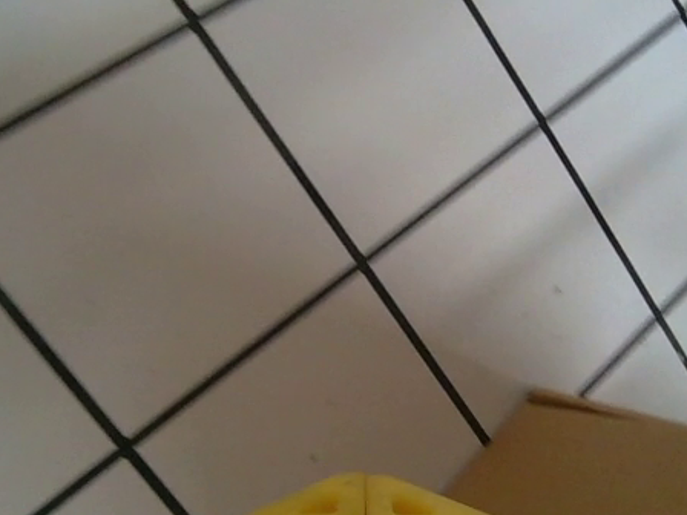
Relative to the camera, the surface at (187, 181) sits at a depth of 7.9 inches.
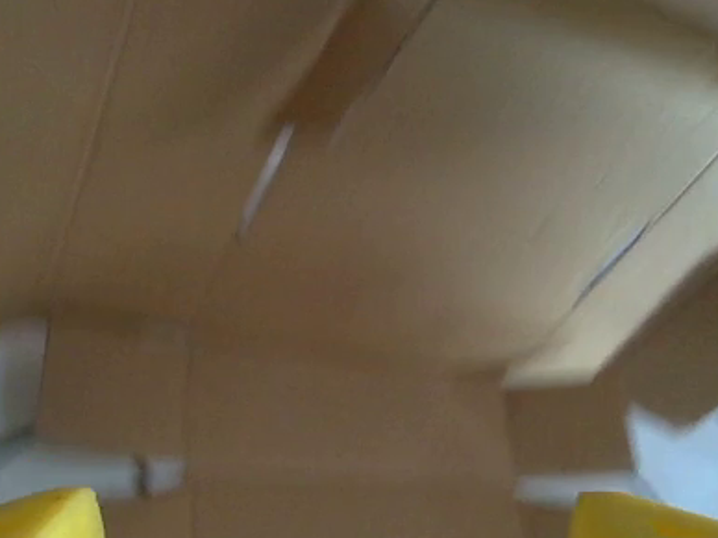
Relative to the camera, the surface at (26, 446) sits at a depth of 9.1 inches.
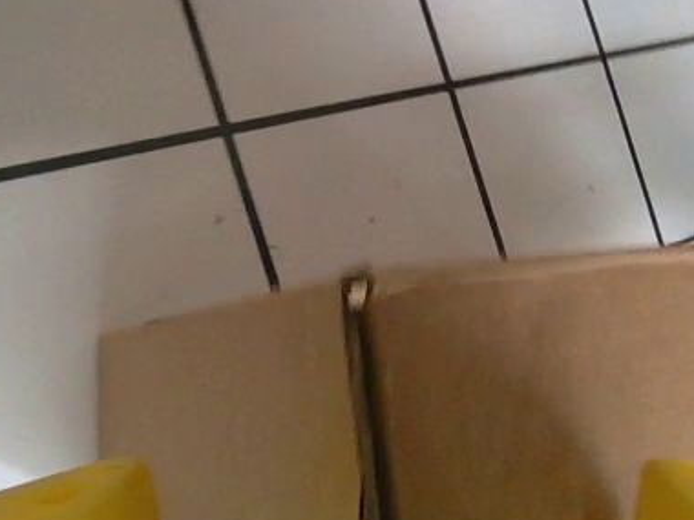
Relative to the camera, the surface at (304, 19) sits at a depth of 10.3 inches.
